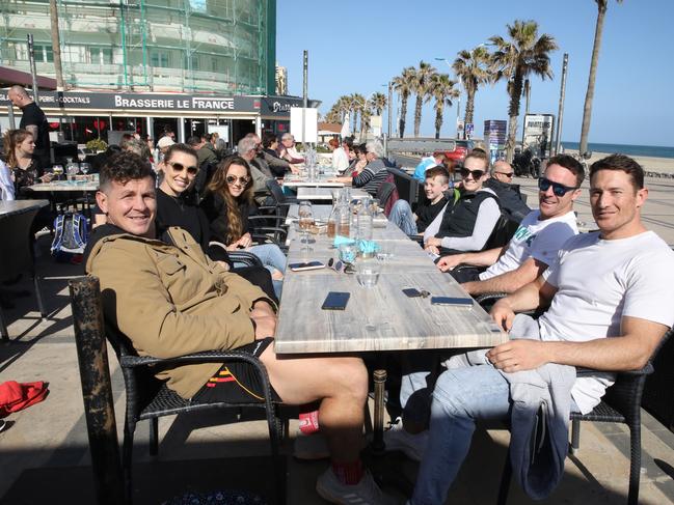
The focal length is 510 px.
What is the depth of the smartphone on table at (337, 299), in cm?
226.6
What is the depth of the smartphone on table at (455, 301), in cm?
228.3
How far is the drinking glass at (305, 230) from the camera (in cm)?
391.6
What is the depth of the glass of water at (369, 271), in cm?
253.9
